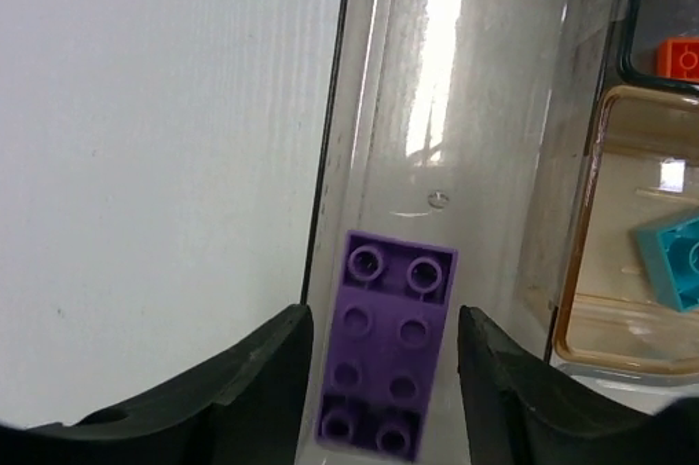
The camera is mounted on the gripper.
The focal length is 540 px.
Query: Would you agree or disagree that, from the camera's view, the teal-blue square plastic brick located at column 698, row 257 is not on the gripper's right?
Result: Disagree.
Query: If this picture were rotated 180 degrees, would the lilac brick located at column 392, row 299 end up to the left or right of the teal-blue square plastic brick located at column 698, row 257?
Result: Right.
